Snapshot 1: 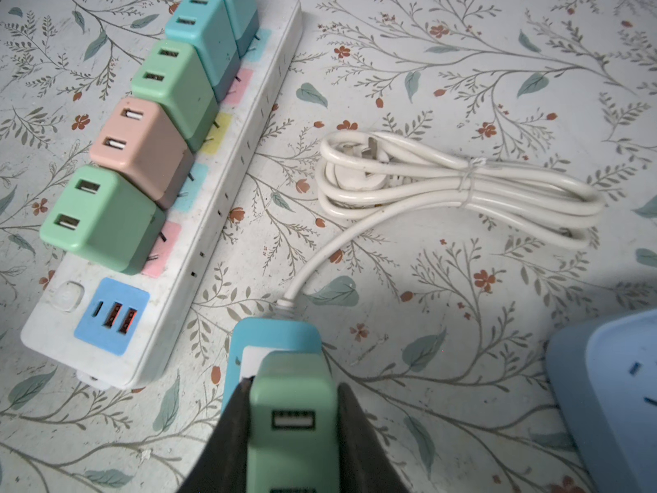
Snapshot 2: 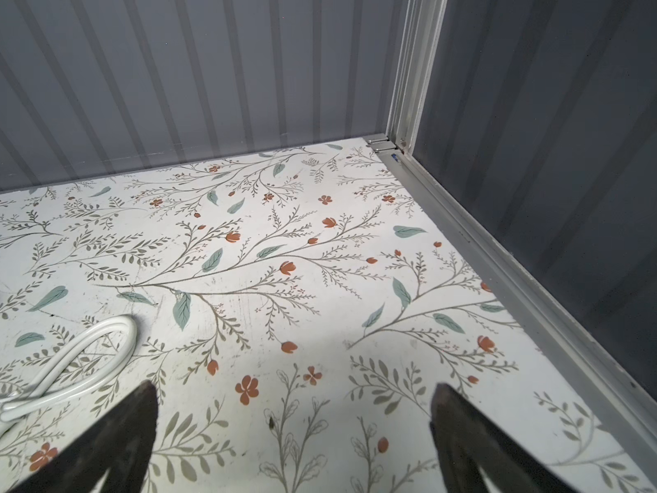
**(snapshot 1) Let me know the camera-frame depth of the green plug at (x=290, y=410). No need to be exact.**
3 inches

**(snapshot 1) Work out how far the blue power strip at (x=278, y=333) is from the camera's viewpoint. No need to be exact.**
6 inches

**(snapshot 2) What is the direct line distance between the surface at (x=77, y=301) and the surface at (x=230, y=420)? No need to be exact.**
7 inches

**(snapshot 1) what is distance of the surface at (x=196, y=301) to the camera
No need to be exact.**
7 inches

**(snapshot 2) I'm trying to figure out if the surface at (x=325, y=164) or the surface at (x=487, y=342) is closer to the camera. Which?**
The surface at (x=487, y=342)

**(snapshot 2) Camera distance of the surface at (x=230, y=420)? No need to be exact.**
7 inches

